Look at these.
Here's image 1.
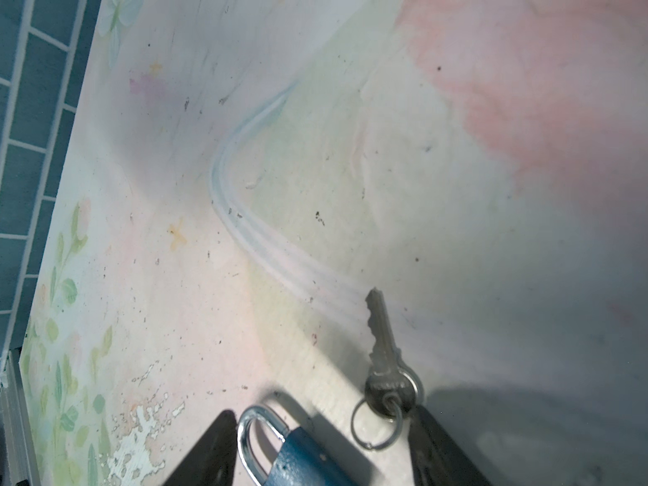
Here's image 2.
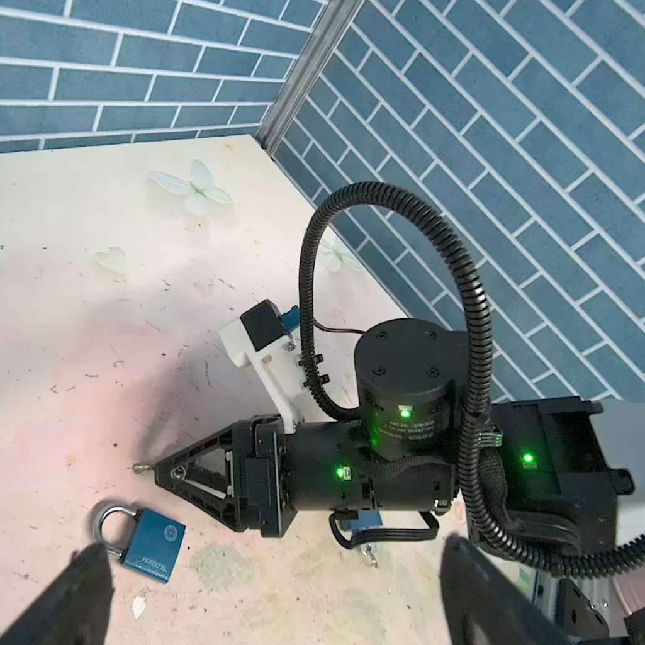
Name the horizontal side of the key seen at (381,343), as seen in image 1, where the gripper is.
left
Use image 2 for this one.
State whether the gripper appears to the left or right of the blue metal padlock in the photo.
right
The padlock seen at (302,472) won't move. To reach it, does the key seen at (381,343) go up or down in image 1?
down
